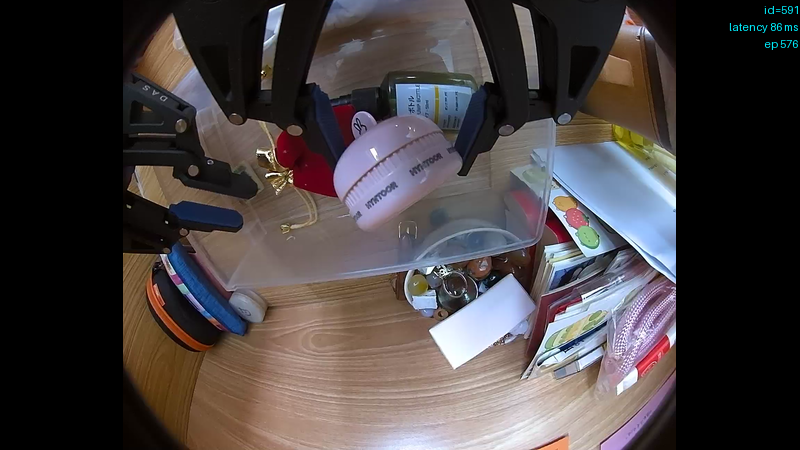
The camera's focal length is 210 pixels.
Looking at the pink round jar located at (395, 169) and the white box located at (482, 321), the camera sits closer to the pink round jar.
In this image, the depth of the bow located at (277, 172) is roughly 5.3 inches.
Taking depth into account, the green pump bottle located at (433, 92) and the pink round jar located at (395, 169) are 2.2 inches apart.
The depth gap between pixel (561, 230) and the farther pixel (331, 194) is 2.0 inches.
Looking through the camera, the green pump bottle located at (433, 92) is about 3.7 inches away.
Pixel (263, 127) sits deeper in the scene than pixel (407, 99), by 1.6 inches.
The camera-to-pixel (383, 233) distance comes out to 6.5 inches.
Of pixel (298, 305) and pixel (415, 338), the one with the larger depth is pixel (298, 305).
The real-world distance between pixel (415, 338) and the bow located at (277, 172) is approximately 7.7 inches.
